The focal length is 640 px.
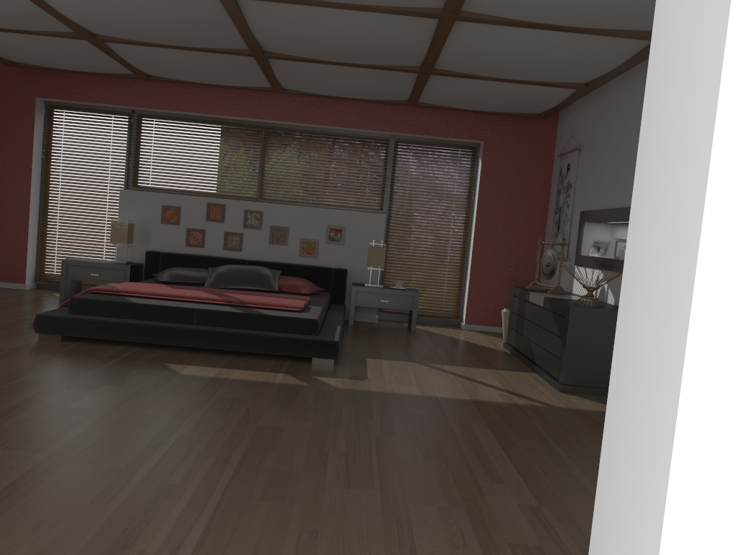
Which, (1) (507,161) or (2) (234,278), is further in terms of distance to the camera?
(1) (507,161)

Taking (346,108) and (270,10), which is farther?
(346,108)

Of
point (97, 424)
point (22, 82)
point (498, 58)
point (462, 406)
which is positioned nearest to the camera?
point (97, 424)

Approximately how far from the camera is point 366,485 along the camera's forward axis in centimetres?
253

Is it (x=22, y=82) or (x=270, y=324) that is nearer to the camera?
(x=270, y=324)

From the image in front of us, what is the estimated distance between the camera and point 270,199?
7.24 metres

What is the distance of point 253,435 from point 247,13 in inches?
112

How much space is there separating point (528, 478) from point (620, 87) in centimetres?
388

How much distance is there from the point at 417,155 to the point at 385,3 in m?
3.48

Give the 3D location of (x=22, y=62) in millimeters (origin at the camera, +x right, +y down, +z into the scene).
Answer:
(-3549, -2197, 6549)

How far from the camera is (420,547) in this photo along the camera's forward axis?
2.06m

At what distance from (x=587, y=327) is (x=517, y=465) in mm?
1857

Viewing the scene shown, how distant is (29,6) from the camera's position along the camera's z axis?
4565mm

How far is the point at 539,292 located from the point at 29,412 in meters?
4.06

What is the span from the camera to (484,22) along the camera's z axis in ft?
13.2

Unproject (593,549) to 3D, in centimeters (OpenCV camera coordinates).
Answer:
(33, 40, 95)

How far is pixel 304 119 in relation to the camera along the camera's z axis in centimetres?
701

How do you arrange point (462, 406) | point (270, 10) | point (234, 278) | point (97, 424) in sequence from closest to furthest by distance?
1. point (97, 424)
2. point (462, 406)
3. point (270, 10)
4. point (234, 278)

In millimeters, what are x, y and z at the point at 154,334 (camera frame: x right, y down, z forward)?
(-1543, 406, 4585)

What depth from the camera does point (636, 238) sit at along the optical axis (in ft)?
2.96

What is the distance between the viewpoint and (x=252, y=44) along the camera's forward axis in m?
5.01

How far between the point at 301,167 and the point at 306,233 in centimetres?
79

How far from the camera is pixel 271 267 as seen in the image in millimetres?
6834
